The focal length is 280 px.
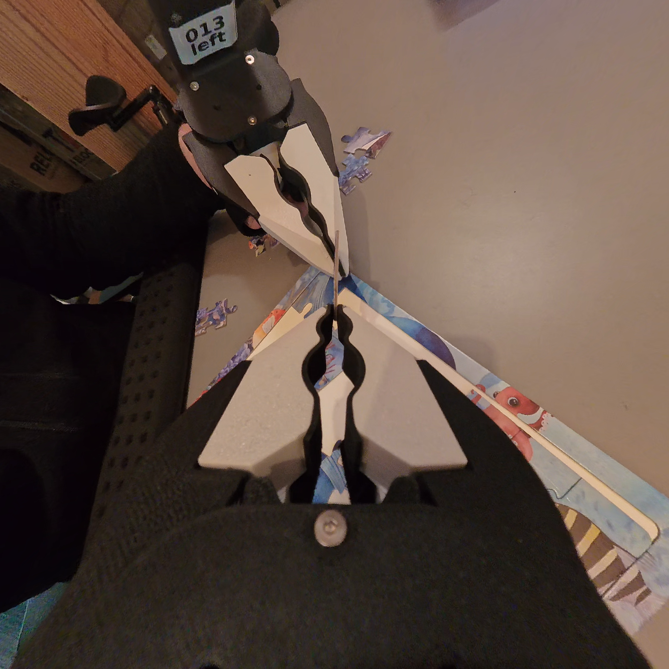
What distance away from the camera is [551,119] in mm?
224

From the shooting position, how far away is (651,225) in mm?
175

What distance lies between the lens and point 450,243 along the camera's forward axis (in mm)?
229

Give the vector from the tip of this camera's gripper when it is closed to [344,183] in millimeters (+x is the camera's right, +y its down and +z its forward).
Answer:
(10, -147, 149)

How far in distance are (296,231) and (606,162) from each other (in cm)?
22.3

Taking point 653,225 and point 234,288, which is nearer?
point 653,225

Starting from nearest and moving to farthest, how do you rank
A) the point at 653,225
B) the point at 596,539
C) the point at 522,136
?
the point at 596,539, the point at 653,225, the point at 522,136

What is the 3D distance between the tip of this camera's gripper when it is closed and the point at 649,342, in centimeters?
17.9

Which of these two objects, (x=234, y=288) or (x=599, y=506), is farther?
(x=234, y=288)

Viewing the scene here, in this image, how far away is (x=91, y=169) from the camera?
222.5cm

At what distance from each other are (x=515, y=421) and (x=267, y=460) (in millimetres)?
170

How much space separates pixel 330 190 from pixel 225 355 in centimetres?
19.8

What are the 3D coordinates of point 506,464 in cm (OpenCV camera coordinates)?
(3.9, 3.0, 6.4)

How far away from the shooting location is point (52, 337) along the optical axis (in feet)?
0.96

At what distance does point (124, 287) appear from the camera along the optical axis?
21.39 inches

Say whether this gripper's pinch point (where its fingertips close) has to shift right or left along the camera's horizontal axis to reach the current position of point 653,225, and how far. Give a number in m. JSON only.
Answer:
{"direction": "right", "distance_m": 0.198}

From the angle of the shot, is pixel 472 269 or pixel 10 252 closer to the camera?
pixel 472 269

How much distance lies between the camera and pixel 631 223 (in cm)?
18.0

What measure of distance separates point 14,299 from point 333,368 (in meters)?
0.34

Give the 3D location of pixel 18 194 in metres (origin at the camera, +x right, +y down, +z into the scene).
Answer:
(-0.343, -0.152, 0.305)

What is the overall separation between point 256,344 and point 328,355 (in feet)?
0.27

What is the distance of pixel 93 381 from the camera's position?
299 mm

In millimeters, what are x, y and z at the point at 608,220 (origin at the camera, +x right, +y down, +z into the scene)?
(181, -75, 186)

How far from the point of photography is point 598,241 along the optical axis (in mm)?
185

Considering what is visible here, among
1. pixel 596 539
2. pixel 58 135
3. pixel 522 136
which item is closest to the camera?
pixel 596 539

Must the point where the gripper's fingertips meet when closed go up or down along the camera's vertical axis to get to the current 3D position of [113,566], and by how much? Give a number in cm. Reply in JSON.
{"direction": "down", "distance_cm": 5.4}

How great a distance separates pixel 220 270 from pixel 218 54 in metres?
0.20
